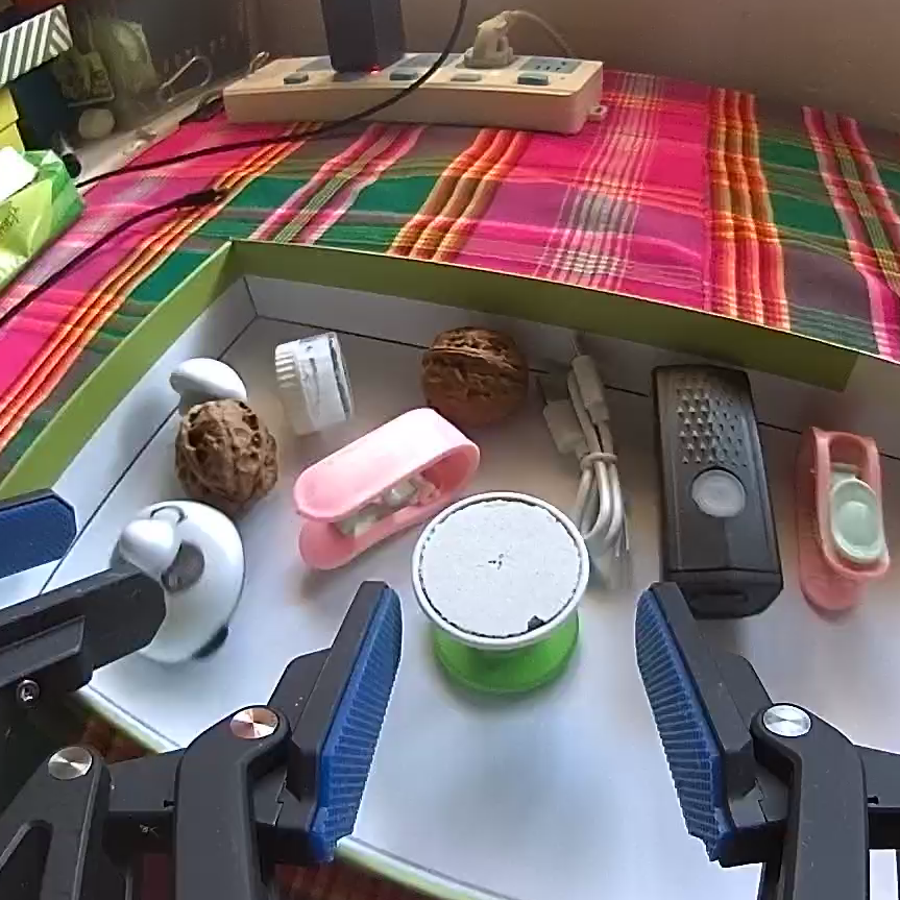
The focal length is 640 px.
Tell me how far it is between the white panda toy at (184,573) and the pink clip at (382,493).
Answer: around 5.1 centimeters
What's the white jar's width?
Answer: around 1.9 centimeters
Measure the pink case at (842,516) to the power strip at (517,100), straight line.
Answer: around 28.9 centimeters
